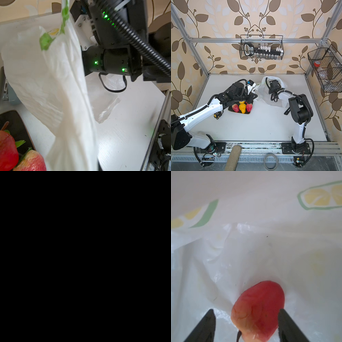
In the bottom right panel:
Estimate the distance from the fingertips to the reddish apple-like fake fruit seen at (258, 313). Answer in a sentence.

From the end effector fingertips to the reddish apple-like fake fruit seen at (258, 313) it is 4.5 centimetres.

